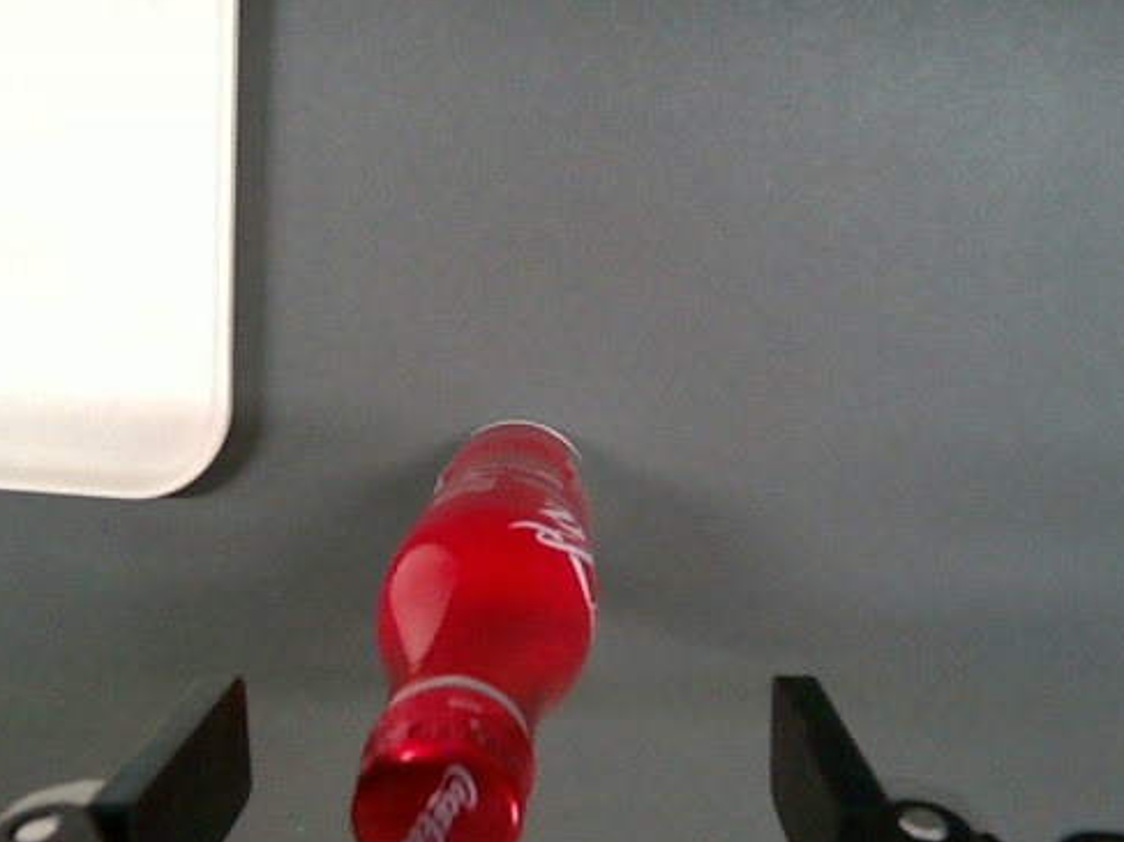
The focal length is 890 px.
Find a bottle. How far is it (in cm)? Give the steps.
Pixel: (485, 617)
Opposite edges: (380, 644), (577, 670)
Size in pixels = sqrt((577 - 380)**2 + (670 - 644)**2) = 199 px
Physical size ~ 4.3 cm
Depth = focal length * physical size / size in pixels = 890 * 4.3 / 199 = 19.2 cm
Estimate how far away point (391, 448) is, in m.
0.31
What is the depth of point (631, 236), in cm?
30.2
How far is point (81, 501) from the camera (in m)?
0.32
